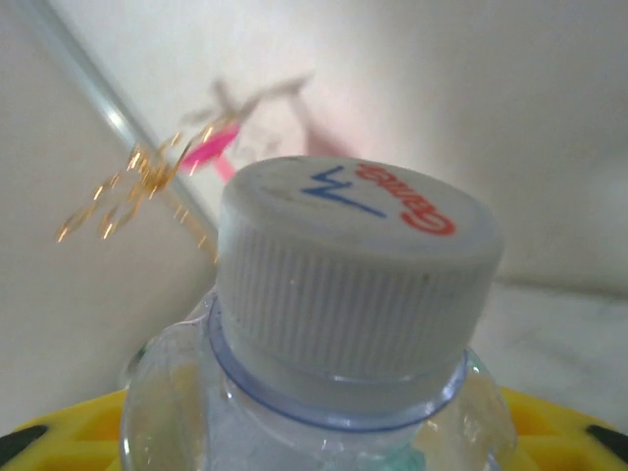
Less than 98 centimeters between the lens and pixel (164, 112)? Yes
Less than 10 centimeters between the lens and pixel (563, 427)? Yes
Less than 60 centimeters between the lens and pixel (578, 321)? Yes
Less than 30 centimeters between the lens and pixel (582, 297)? No
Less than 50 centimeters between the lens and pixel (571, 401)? Yes
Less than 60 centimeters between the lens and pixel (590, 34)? Yes
